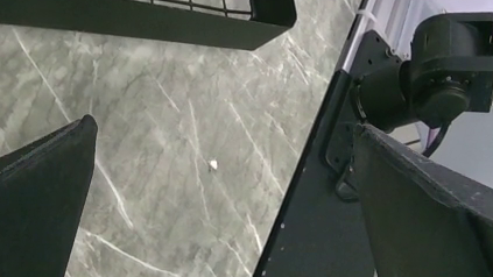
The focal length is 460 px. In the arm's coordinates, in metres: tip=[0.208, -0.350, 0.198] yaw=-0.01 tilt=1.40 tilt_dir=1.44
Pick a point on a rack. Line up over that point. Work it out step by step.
Rack: at (103, 12)
Spot straight below the gripper: (60, 214)
Error right in the picture ≈ -0.013 m (measured parallel to the ground, though from here the point appears right of the landing spot)
Error up in the picture ≈ 0.113 m
Picture right, in the arm's axes = (cos(yaw), sin(yaw)) = (cos(-0.01), sin(-0.01)) = (1.000, -0.010)
Picture up, in the arm's axes = (-sin(yaw), cos(yaw)) = (0.010, 1.000)
Move = error right × picture right + error up × picture up = -0.013 × (1.000, -0.010) + 0.113 × (0.010, 1.000) = (-0.012, 0.113) m
Goal = tip + move = (0.208, -0.350) + (-0.012, 0.113) = (0.196, -0.237) m
Length of the move = √((-0.012)² + 0.113²) = 0.114 m
Already lined up (within 0.02 m)? 0.114 ≥ 0.02, so no
